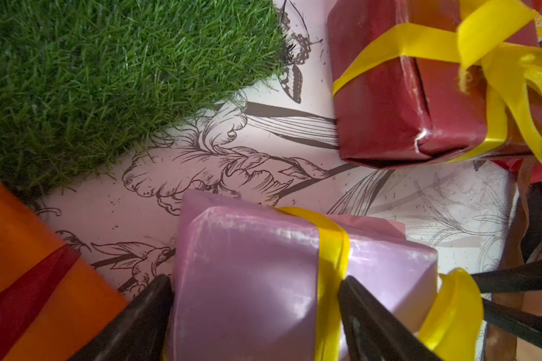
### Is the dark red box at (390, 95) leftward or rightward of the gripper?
That's right.

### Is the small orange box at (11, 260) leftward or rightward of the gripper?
That's left.

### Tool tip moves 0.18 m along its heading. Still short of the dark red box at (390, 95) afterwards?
no

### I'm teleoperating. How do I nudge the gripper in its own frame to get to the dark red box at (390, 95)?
Shift 0.083 m to the right, 0.065 m up and 0.074 m forward.

